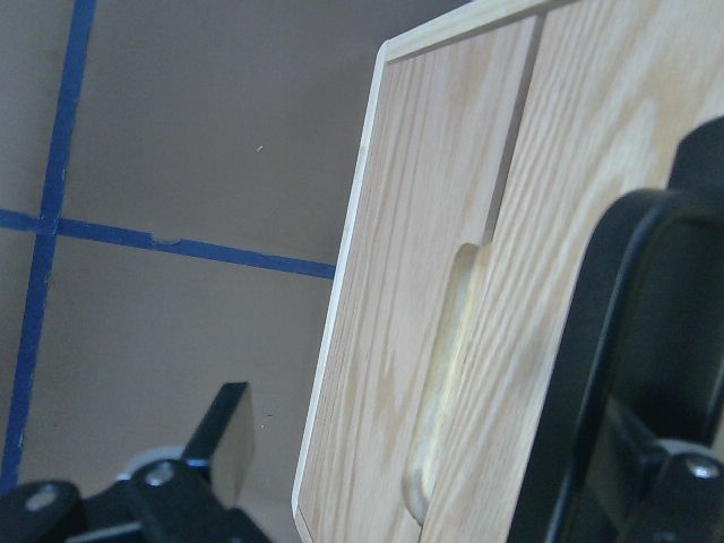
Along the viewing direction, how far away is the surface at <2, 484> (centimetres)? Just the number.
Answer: 31.4
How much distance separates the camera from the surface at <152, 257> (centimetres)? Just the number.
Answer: 31.8
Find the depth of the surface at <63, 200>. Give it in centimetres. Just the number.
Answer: 29.5
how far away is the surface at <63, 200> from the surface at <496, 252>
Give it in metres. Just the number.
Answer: 0.240
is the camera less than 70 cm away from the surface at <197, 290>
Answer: yes
